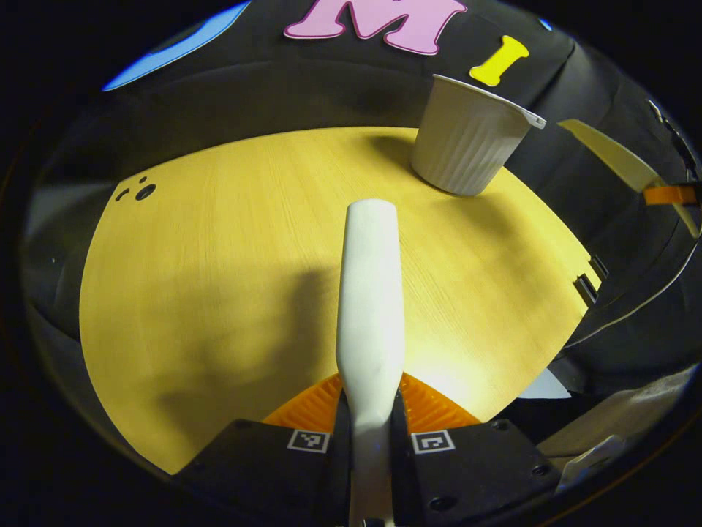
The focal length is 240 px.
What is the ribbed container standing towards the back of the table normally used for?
Holding waste or other items
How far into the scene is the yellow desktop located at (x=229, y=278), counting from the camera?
8.7 in
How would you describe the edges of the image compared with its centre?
Dark and vignetted
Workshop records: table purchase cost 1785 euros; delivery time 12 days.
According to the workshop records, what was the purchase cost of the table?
1785 euros
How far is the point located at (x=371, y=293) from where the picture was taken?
4.3 in
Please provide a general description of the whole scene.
A gripper with orange fingers holds a long white object over a yellowish wooden table. A pale grey ribbed container stands towards the back of the table, and dark material surrounds the area. Colourful letter shapes, including a pink M, are visible on the dark backdrop.
